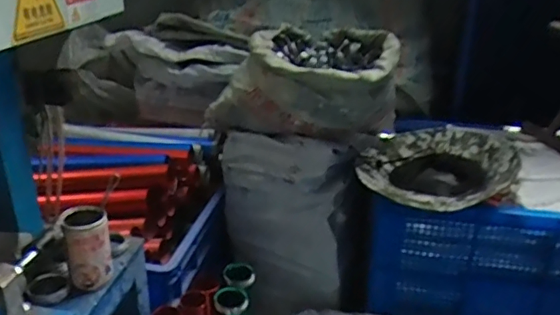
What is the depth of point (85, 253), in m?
0.759
